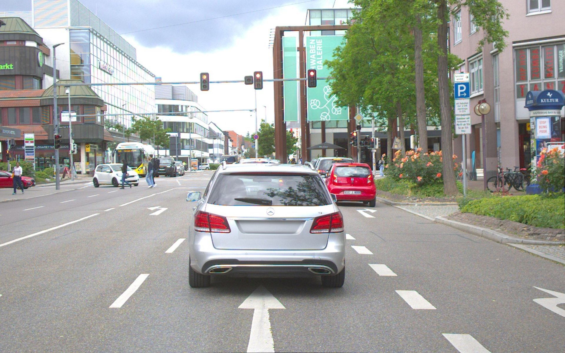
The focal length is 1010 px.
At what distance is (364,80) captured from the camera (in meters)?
46.3

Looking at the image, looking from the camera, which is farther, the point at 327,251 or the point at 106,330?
the point at 327,251

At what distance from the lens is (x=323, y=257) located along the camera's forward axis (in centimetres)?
1080

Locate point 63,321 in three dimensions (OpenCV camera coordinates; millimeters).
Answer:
(-2057, 1396, 9536)

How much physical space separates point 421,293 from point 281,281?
6.19 feet

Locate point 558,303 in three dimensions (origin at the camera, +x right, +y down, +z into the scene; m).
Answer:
(3.07, 1.43, 11.14)

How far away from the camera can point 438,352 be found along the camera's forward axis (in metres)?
8.11

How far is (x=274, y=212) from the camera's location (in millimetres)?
10839

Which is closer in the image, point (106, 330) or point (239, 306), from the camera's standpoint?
point (106, 330)

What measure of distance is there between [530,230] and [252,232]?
9.59m

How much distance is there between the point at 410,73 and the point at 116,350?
37.2 metres

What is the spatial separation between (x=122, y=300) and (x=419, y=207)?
22.4 metres

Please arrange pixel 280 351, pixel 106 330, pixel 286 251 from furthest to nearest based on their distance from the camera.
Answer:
pixel 286 251
pixel 106 330
pixel 280 351

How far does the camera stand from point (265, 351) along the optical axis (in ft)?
26.6

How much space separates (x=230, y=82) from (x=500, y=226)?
3795cm

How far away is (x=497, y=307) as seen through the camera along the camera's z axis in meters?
10.7

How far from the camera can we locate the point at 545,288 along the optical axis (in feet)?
40.8

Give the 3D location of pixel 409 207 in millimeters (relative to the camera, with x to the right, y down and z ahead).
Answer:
(4191, 1108, 32884)

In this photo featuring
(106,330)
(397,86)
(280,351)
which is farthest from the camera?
(397,86)

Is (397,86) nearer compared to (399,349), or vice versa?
(399,349)

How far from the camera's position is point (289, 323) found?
9511 mm

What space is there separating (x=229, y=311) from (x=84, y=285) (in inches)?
109

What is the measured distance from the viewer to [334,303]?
10964 mm
